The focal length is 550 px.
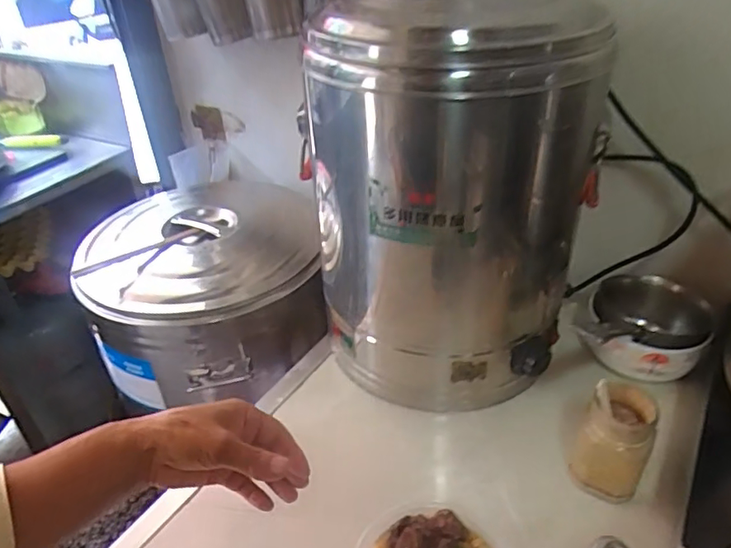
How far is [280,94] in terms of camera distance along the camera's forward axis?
0.86 meters

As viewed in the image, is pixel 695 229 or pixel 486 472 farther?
pixel 695 229

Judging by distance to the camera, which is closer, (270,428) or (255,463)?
(255,463)

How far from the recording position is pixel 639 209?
0.73 m

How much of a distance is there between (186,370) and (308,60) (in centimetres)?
48.5

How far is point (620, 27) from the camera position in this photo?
0.51 m

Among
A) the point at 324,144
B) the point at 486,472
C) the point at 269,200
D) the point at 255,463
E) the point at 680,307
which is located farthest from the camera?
the point at 269,200

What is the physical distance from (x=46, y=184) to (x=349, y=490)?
773mm

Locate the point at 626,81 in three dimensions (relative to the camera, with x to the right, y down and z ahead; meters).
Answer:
(0.281, -0.207, 0.588)

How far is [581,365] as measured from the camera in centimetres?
74.8

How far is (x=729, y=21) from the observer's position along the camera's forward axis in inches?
21.00

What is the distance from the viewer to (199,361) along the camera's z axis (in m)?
0.78

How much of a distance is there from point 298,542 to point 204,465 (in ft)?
0.75

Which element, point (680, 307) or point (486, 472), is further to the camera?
point (680, 307)

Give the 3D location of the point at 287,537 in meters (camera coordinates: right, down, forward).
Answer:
(-0.083, 0.280, 0.579)

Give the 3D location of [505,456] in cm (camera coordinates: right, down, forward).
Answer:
(16.3, 21.3, 63.6)

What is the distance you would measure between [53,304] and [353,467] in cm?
90.2

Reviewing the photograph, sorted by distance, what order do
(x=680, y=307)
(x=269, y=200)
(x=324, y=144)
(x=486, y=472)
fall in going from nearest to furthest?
(x=324, y=144) < (x=486, y=472) < (x=680, y=307) < (x=269, y=200)

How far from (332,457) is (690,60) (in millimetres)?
584

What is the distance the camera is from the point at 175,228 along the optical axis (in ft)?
2.77

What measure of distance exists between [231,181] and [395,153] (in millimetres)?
545

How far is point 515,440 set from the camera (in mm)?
656

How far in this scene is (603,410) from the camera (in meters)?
0.55
